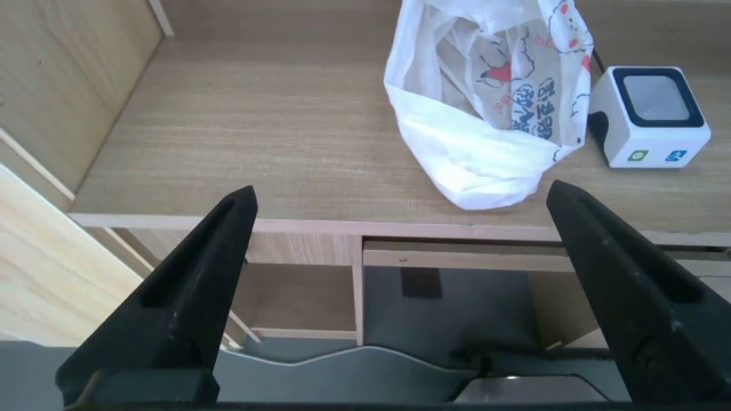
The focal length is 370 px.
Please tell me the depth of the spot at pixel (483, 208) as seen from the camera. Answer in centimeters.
I'd estimate 40.4 centimeters.
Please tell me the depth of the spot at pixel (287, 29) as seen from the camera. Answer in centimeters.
I'd estimate 59.0 centimeters.
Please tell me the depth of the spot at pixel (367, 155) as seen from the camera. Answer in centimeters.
I'd estimate 45.0 centimeters.
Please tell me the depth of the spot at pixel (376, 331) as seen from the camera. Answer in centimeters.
I'd estimate 103.4 centimeters.
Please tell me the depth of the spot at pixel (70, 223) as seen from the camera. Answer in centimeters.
I'd estimate 42.1 centimeters.
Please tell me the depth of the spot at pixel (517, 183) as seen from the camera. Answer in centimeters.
I'd estimate 39.1 centimeters.
